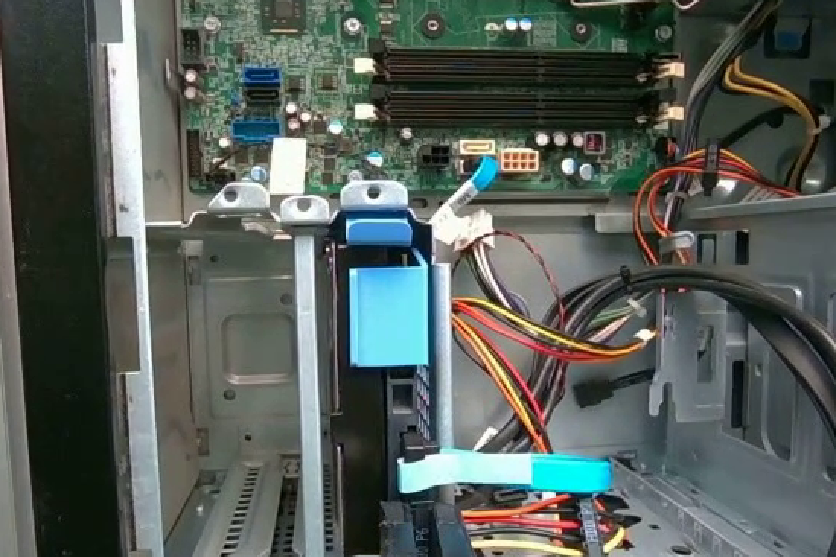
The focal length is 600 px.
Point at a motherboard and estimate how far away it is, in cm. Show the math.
Location: (421, 50)
Endpoints: (180, 60), (672, 60)
Apparent size = 672 − 180 = 492 px
True size ≈ 23.3 cm
Distance = focal length × true size ÷ apparent size = 600 × 23.3 ÷ 492 = 28.4 cm
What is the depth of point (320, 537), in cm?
16.4
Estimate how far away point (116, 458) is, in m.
0.138
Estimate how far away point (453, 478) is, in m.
0.153
